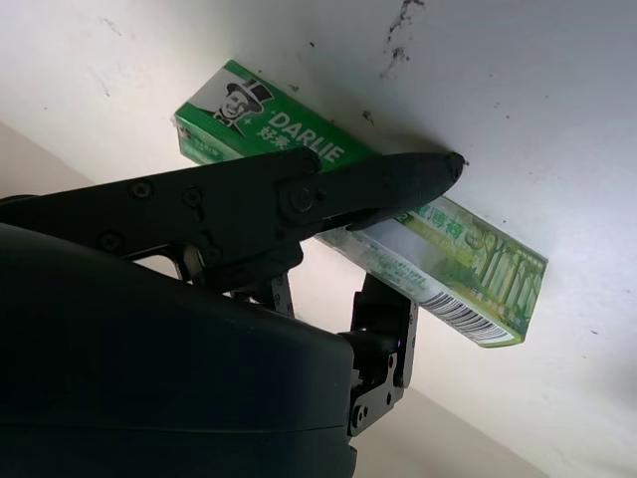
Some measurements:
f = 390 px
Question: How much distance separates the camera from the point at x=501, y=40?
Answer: about 3.7 in

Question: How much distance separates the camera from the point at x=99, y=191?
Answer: about 2.7 in

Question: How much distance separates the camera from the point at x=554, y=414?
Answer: about 12.7 in

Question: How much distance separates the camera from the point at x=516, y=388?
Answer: about 12.6 in

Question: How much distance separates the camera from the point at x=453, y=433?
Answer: about 24.6 in

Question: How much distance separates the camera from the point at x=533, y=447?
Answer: about 19.6 in

